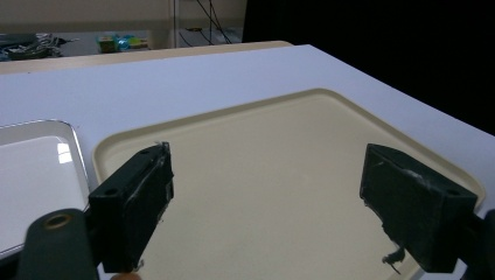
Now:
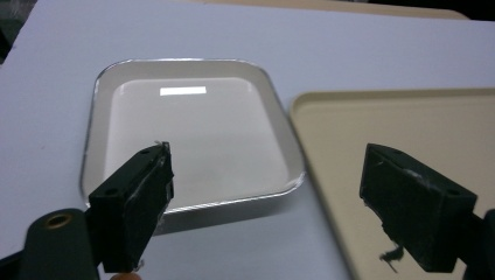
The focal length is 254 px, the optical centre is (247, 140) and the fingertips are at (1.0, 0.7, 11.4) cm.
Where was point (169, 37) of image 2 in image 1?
out of view
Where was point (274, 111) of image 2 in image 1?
[77, 158]
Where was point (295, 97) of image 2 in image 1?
[102, 140]
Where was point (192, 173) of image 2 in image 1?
out of view
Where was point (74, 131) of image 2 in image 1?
out of view
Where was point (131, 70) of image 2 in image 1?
out of view
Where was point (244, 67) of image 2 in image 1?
[50, 124]
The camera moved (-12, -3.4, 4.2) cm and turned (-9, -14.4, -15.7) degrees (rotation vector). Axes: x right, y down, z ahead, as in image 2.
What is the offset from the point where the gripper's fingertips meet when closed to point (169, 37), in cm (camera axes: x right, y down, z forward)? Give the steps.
Same point in image 1: out of view, so can't triangulate
Depth ≈ 29.2 cm
Right of the camera = (x − centre x) × depth ÷ focal length = (169 − 247) × 29.2 ÷ 254 = -9.0 cm
Down from the camera = (y − centre y) × depth ÷ focal length = (37 − 140) × 29.2 ÷ 254 = -11.8 cm
From the fingertips = (right, down, depth) − fingertips = (-9.0, -11.8, 29.2) − (1.0, 0.7, 11.4) = (-10.0, -12.5, 17.8) cm
Is that point where the fingertips would close? no
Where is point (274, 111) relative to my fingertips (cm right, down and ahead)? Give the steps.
Same point in image 1: (77, 158)
Lens distortion: small
With the camera's turn undone = (77, 158) rotated by (9, 14.4, 15.7) degrees = (162, 85)
Shift in x = 162 − 274 = -112 px
Pixels from centre = 162 − 247 = -85 px
Depth = (focal length × move right − pixels from centre × move ahead) ÷ shift = (254 × (-12) − (-85) × 4.2) ÷ (-112) = (-3048 − (-357)) ÷ (-112) = -2691 ÷ (-112) = 24.0 cm
Right of the camera = (x − centre x) × depth ÷ focal length = (274 − 247) × 24.0 ÷ 254 = 2.6 cm
Down from the camera = (y − centre y) × depth ÷ focal length = (111 − 140) × 24.0 ÷ 254 = -2.7 cm
From the fingertips = (right, down, depth) − fingertips = (2.6, -2.7, 24.0) − (1.0, 0.7, 11.4) = (1.6, -3.4, 12.6) cm
Is that point where the fingertips would close? no
